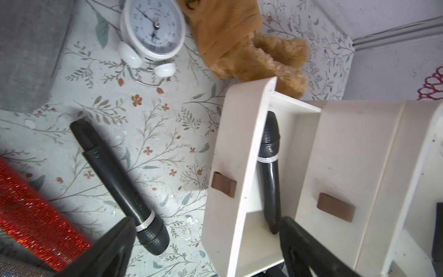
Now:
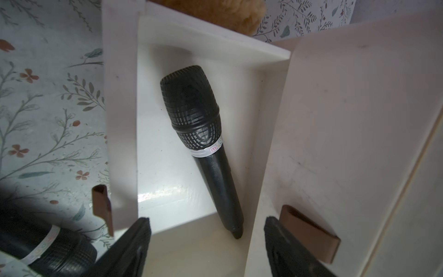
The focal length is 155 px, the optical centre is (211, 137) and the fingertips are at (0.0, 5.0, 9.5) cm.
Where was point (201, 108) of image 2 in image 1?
[271, 133]
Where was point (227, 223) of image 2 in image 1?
[270, 217]
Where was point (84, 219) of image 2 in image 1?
[166, 206]
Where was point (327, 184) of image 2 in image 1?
[347, 177]
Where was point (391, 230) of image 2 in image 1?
[380, 195]
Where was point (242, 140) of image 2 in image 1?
[282, 156]
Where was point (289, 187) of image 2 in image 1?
[323, 182]
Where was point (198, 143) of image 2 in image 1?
[267, 153]
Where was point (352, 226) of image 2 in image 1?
[362, 197]
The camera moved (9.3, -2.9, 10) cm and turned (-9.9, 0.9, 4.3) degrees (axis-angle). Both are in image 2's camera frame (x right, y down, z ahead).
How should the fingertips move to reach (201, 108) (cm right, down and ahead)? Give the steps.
In image 1: (271, 133)
Lens distortion: small
Without the rotation = (271, 133) rotated by (9.9, -0.9, -4.3) degrees = (268, 101)
Shift in x = 268 − 201 = 67 px
Pixels from centre = 268 − 211 = 57 px
Depth = (focal length × move right − pixels from centre × move ahead) ÷ shift = (155 × 9.3 − 57 × 10) ÷ 67 = (1441.5 − 570) ÷ 67 = 871.5 ÷ 67 = 13.0 cm
Right of the camera ≈ -0.8 cm
Down from the camera ≈ -2.2 cm
Offset = (right, down, depth) − fingertips = (-0.8, -2.2, 13.0) − (0.0, 5.0, 9.5) = (-0.8, -7.2, 3.5) cm
Is that point where the fingertips would close? no
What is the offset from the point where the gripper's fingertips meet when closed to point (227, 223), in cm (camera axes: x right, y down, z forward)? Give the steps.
In image 1: (270, 217)
Lens distortion: small
Without the rotation = (270, 217) rotated by (9.9, -0.9, -4.3) degrees = (268, 181)
Shift in y = 181 − 223 = -42 px
Pixels from centre = 181 − 137 = 44 px
Depth = (focal length × move down − pixels from centre × move ahead) ÷ shift = (155 × (-2.9) − 44 × 10) ÷ (-42) = (-449.5 − 440) ÷ (-42) = -889.5 ÷ (-42) = 21.2 cm
Right of the camera ≈ 2.2 cm
Down from the camera ≈ 11.1 cm
Offset = (right, down, depth) − fingertips = (2.2, 11.1, 21.2) − (0.0, 5.0, 9.5) = (2.2, 6.1, 11.7) cm
Is that point where the fingertips would close? no
